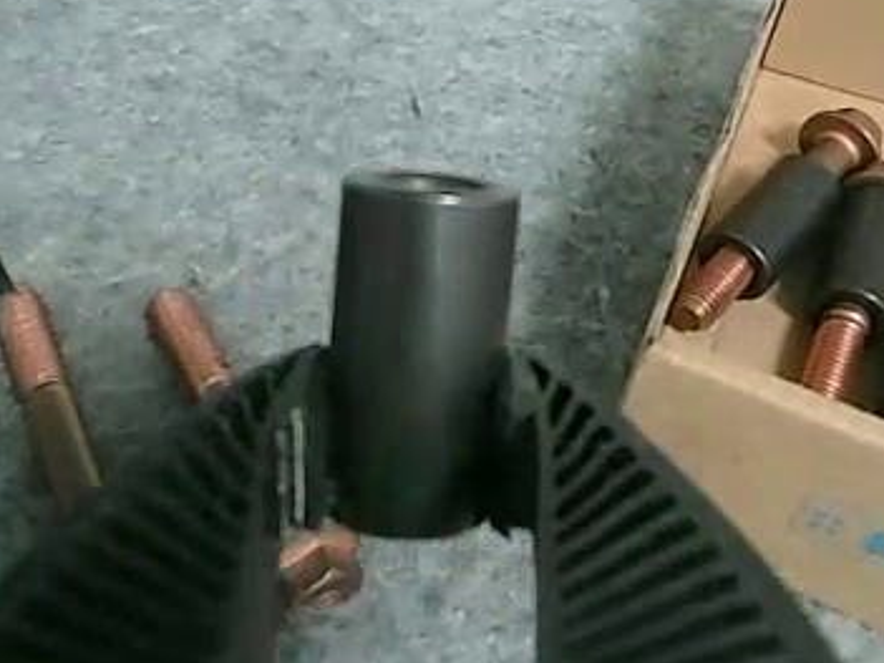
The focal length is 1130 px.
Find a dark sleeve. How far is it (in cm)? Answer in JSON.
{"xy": [421, 344], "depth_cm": 11.9}
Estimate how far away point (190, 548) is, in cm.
9.3
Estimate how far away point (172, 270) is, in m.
0.242
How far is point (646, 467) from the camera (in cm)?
10.4
